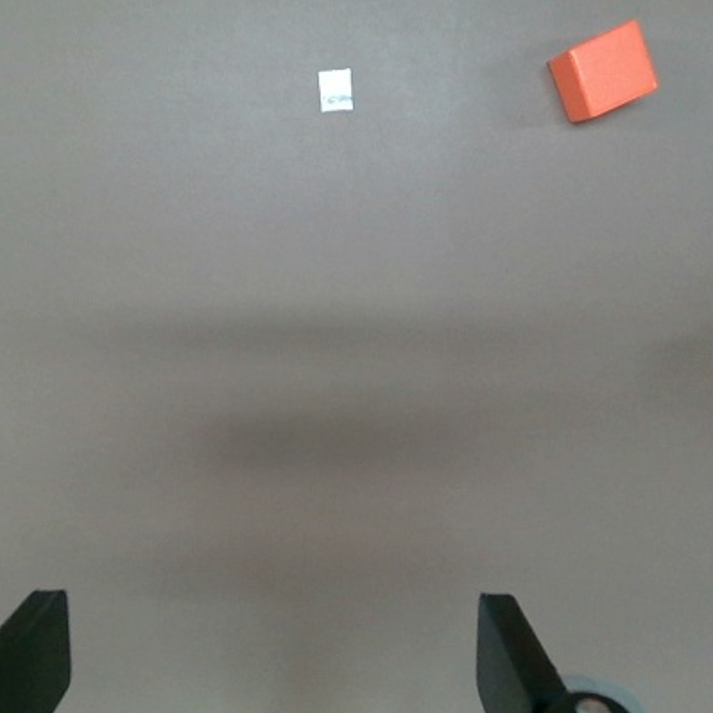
In your own frame, how far and which ways do you need to move to touch the small white tag? (Unit: cm)
Answer:
right 2.2 cm, up 22.9 cm, forward 38.3 cm
